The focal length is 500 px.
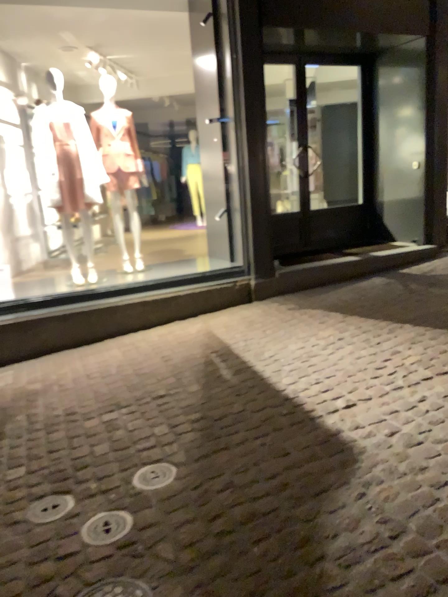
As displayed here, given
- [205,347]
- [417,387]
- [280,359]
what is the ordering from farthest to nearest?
[205,347] → [280,359] → [417,387]

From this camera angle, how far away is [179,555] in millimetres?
1828

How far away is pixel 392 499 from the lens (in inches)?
76.8

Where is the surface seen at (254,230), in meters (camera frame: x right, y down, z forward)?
(0.30, -0.58, 4.79)

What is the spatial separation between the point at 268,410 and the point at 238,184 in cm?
258

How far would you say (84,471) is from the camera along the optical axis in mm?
2443

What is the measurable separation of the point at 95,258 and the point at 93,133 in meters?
1.16

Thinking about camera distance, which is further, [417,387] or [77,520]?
[417,387]

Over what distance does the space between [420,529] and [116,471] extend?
136 cm

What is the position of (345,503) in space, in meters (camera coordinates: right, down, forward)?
(0.48, 0.83, 1.96)

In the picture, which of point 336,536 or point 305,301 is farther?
point 305,301

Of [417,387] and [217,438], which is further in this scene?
[417,387]

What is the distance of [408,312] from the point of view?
3.96 metres

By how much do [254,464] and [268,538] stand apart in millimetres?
491

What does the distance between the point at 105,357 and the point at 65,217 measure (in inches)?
54.4

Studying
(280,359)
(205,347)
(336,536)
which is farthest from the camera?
(205,347)

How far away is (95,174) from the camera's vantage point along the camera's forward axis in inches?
182

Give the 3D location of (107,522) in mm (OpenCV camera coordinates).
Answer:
(-472, 942, 2049)

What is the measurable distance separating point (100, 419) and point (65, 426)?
20 centimetres

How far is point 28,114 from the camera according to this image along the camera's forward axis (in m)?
4.31

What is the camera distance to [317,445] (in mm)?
2389

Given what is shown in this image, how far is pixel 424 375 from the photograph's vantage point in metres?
2.92

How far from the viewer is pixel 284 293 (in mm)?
4992
